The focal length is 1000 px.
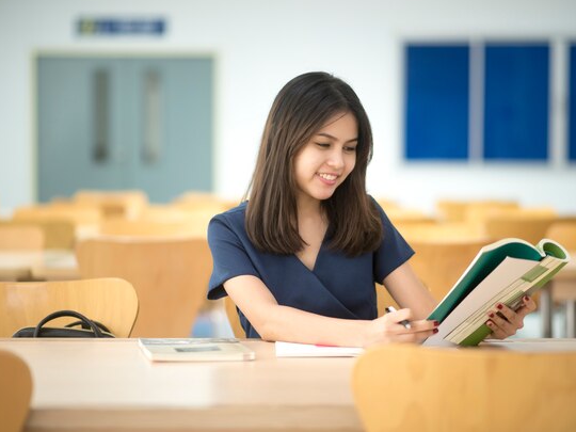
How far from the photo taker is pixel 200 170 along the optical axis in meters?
11.2

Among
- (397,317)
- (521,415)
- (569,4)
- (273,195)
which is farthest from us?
(569,4)

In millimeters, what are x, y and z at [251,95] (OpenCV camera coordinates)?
(-410, -1343, 11127)

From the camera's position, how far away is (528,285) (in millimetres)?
1903

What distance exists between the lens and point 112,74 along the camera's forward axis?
11263mm

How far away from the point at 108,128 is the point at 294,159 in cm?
936

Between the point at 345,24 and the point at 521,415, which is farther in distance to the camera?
the point at 345,24

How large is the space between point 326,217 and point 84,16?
30.6ft

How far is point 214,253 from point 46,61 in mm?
9577

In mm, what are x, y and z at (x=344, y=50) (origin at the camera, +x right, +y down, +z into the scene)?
(621, -1834, 11072)

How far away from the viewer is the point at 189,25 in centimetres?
1105

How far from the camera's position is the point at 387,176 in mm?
11156

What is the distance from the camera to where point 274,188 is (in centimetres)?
232

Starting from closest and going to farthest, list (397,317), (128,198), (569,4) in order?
(397,317)
(128,198)
(569,4)

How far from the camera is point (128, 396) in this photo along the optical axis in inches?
61.5

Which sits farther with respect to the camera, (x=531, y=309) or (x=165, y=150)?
(x=165, y=150)

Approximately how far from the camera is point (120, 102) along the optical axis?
447 inches

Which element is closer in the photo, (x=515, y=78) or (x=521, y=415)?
(x=521, y=415)

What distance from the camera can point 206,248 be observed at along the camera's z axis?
12.7 feet

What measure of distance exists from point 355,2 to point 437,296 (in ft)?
26.2

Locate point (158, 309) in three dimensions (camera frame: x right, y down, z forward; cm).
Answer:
(-49, 36, 380)

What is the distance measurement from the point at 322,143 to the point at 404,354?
1026mm

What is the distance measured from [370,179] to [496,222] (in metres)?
6.20
